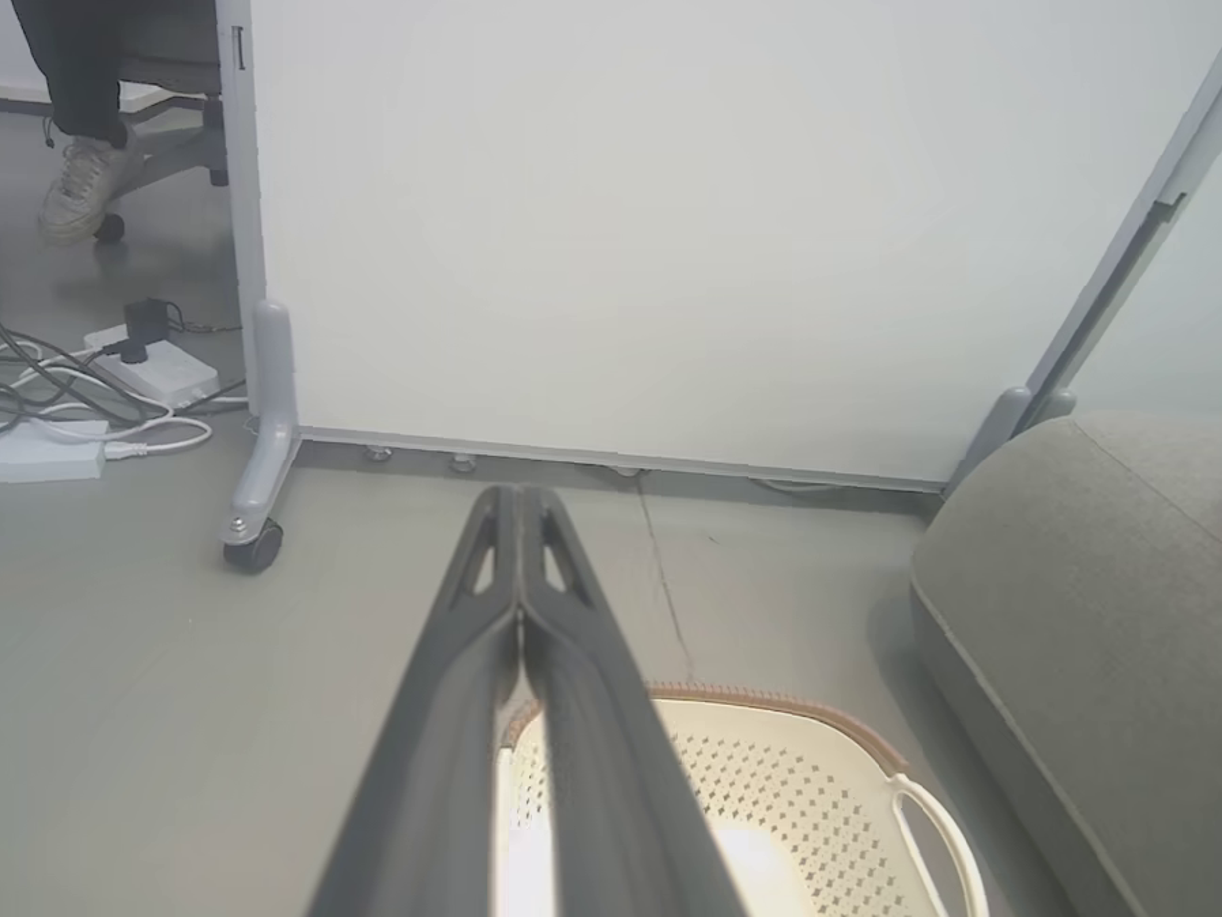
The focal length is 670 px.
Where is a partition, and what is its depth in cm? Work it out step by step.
Pixel: (681, 195)
Endpoints: (260, 209), (1128, 209)
Size in pixels = 1128 - 260 = 868 px
Physical size ≈ 98.0 cm
Depth = focal length · physical size / size in pixels = 670 · 98.0 / 868 = 75.6 cm
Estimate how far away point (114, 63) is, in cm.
123.0
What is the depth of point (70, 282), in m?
1.289
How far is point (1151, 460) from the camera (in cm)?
52.2
